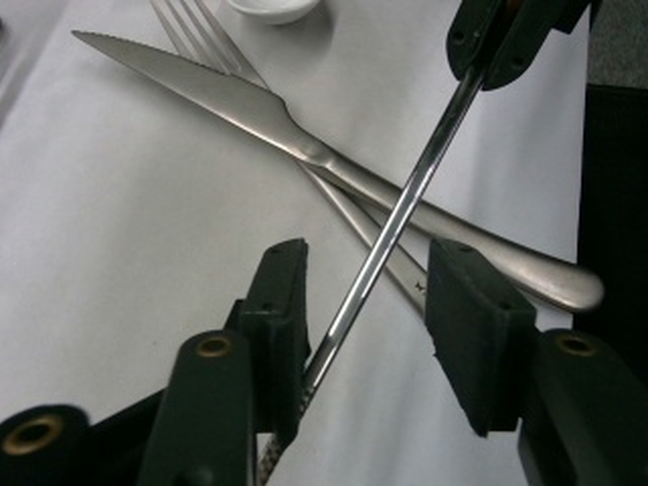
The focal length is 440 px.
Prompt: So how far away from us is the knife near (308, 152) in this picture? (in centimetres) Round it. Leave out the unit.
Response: 16

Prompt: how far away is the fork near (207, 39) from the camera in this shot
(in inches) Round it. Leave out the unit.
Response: 8

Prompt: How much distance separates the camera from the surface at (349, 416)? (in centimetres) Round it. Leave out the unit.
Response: 15

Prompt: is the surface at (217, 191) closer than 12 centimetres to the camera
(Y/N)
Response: N

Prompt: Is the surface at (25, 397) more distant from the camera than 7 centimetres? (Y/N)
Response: Y

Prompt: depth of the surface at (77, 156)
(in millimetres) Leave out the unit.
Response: 186

